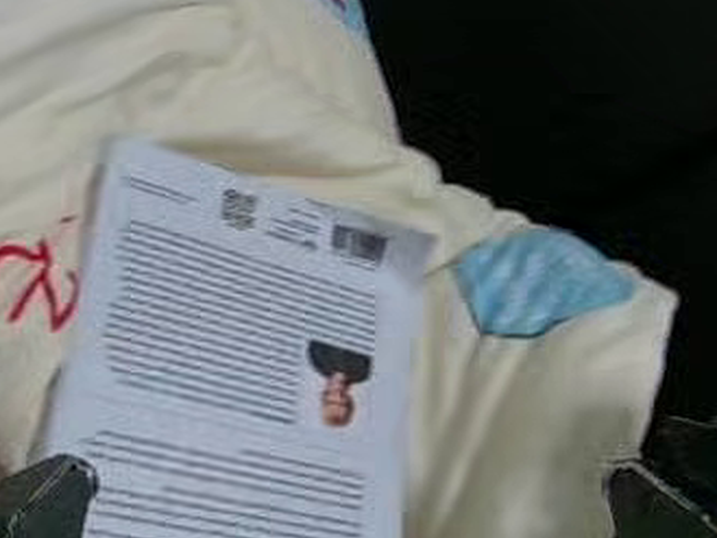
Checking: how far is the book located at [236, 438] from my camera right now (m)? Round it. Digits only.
0.31
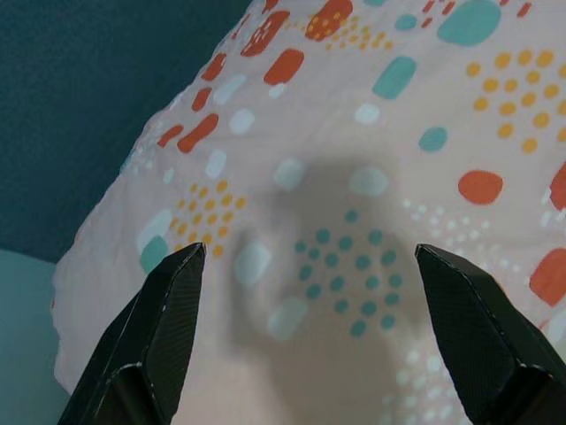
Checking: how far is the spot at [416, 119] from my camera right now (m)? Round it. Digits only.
0.20
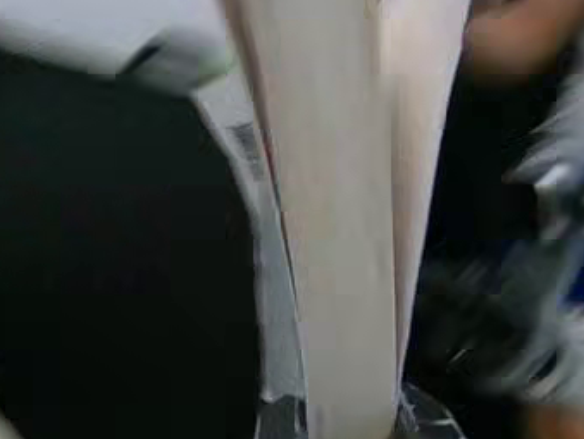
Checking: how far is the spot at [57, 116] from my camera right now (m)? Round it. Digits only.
0.92
